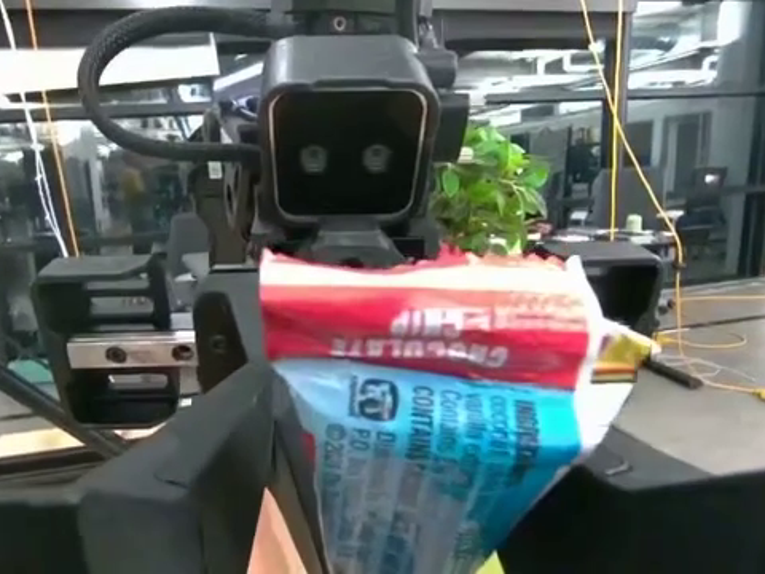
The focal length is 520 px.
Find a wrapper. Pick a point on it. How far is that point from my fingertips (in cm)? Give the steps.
Where the fingertips would meet: pixel (366, 374), depth ≈ 10.9 cm
Wrapper: pixel (435, 353), depth ≈ 5.4 cm
Ahead = object depth - fingertip depth = 5.4 - 10.9 = -5.5 cm
Right of the fingertips ≈ 0.2 cm
Down from the fingertips ≈ -1.2 cm
Distance = sqrt(ahead^2 + right^2 + down^2) = sqrt((-5.5)^2 + 0.2^2 + (-1.2)^2) = 5.6 cm
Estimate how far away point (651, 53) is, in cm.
382.0
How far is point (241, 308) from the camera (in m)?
0.138
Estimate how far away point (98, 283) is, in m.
0.157
